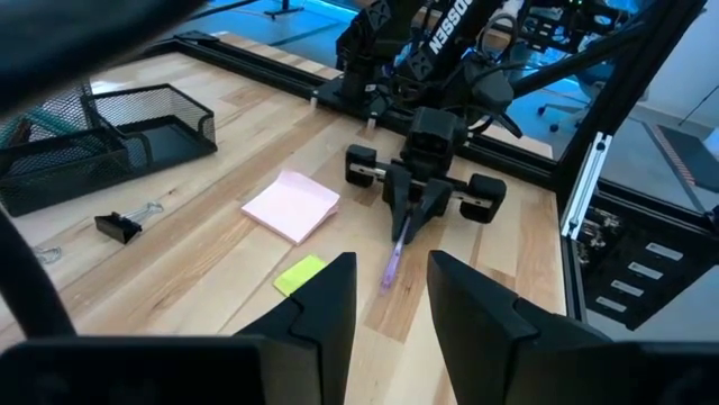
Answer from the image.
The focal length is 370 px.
> Is distance camera to the spot at pixel (x=603, y=321) smaller than 0.3 meters?
(A) No (B) Yes
(A) No
> Camera-to-spot at pixel (x=680, y=324) range?
(A) 1.610 meters (B) 0.850 meters
(A) 1.610 meters
> What's the camera's distance to the spot at pixel (x=140, y=325)?
(A) 0.123 meters (B) 0.266 meters
(B) 0.266 meters
> What depth would a depth sensor at the camera report for the spot at pixel (x=639, y=35)?
(A) 0.722 meters (B) 0.428 meters
(B) 0.428 meters
> Which object lies further away from the lens, the spot at pixel (x=316, y=115) or the spot at pixel (x=562, y=226)?
(A) the spot at pixel (x=316, y=115) (B) the spot at pixel (x=562, y=226)
(A) the spot at pixel (x=316, y=115)
